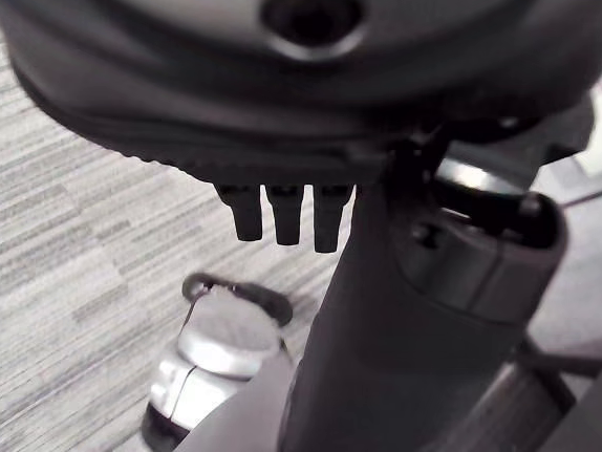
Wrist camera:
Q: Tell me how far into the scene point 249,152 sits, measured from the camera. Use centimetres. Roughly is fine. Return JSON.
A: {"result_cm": 6}
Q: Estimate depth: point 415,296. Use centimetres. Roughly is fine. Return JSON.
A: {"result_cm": 6}
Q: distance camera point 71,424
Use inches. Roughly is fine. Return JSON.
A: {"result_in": 21}
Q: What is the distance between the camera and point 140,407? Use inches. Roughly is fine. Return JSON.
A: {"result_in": 22}
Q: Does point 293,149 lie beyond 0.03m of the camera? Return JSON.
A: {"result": true}
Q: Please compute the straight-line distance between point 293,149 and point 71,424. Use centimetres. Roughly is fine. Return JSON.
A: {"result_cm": 70}
